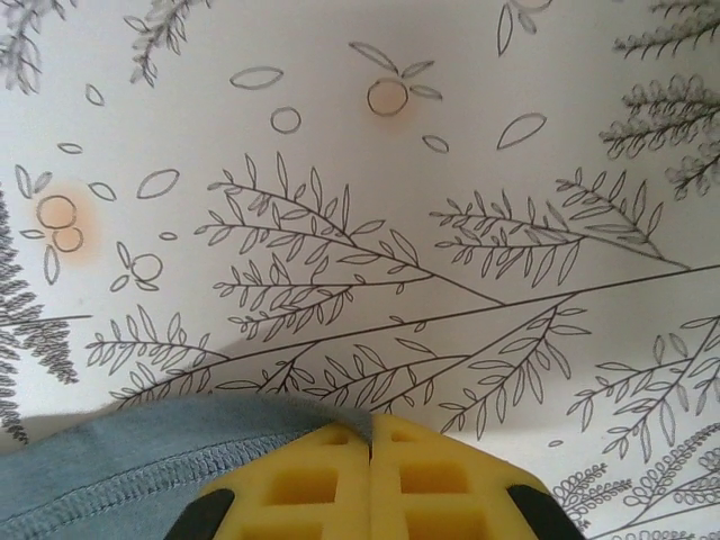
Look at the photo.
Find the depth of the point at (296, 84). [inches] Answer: 3.7 in.
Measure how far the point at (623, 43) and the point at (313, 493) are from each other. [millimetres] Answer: 108 mm.
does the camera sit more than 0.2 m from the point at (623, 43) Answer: No.
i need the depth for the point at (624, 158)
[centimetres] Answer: 9.3 cm.
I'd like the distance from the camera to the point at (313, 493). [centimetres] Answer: 7.3 cm.
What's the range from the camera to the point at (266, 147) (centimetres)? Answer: 9.6 cm.
